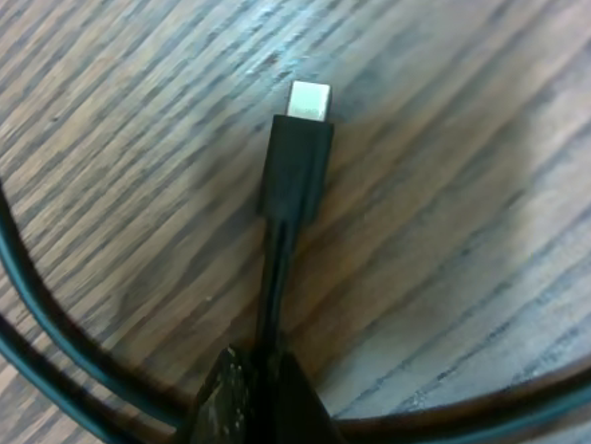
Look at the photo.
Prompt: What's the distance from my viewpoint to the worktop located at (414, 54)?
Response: The camera is 8.6 cm from the worktop located at (414, 54).

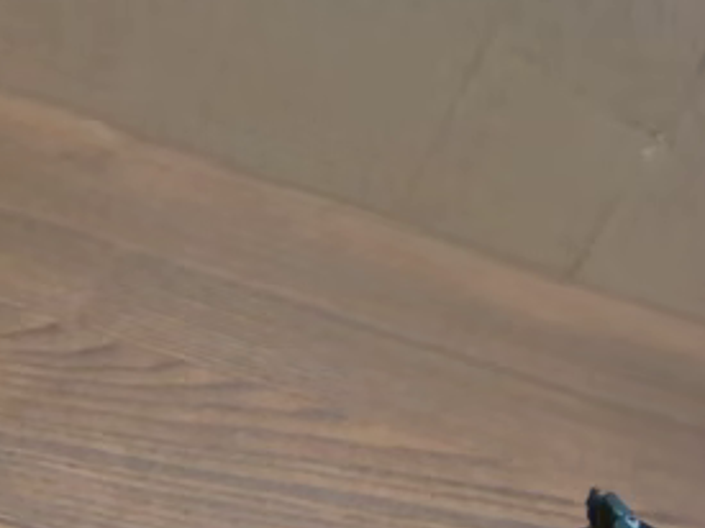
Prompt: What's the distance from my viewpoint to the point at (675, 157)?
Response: The camera is 65.7 cm from the point at (675, 157).

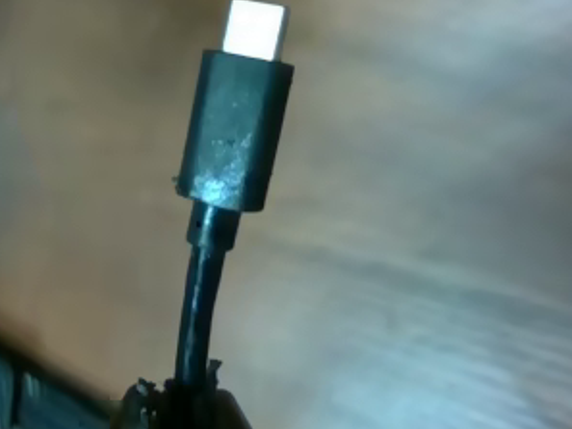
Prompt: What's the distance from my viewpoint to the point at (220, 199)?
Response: The camera is 9.4 cm from the point at (220, 199).

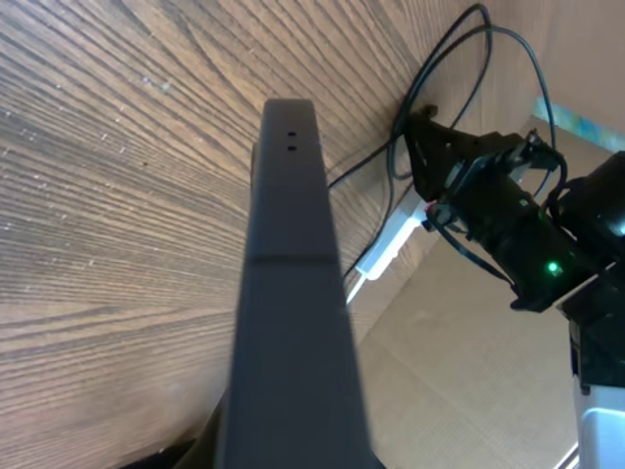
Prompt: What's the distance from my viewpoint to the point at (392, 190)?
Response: The camera is 52.0 cm from the point at (392, 190).

